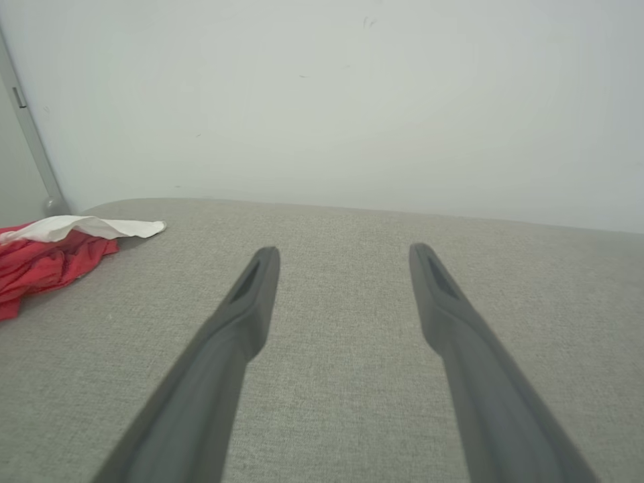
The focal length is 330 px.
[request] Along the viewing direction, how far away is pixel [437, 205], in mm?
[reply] 650
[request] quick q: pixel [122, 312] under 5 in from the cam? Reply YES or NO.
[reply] NO.
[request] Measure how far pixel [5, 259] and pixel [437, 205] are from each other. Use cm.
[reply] 62.0
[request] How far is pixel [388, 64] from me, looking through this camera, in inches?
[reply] 21.2
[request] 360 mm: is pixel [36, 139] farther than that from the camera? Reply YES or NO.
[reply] YES.
